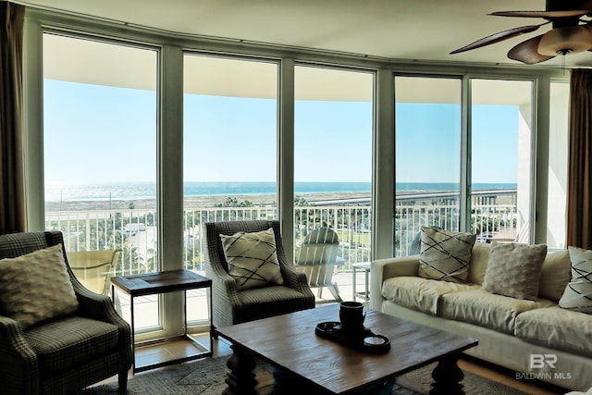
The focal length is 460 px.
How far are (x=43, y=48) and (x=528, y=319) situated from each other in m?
3.96

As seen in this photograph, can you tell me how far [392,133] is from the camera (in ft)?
16.5

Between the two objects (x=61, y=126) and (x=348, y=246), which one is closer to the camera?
(x=61, y=126)

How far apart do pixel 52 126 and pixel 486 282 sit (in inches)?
141

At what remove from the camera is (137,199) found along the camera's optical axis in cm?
399

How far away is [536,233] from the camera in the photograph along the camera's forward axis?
5355mm

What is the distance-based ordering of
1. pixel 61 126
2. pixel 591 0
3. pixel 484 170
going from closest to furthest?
pixel 591 0 → pixel 61 126 → pixel 484 170

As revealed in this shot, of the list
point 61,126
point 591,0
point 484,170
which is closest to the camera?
point 591,0

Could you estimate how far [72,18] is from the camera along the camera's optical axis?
3.55m

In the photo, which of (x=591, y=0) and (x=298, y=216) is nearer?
(x=591, y=0)

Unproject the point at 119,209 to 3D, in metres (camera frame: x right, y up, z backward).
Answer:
(-1.50, -0.10, -3.91)

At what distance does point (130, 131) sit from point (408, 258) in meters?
2.72

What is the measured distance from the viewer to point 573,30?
241cm

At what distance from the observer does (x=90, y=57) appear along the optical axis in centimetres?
377

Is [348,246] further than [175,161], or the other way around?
[348,246]

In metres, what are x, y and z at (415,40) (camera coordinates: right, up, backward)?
(1.10, 1.44, -4.22)

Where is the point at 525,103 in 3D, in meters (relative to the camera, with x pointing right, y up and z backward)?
(2.69, 1.10, -5.39)

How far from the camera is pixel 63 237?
3.55m

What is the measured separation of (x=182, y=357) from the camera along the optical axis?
352cm

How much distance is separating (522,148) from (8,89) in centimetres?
517

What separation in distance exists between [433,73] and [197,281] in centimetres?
344

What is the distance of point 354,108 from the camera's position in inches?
198

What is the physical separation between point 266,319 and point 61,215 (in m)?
1.97
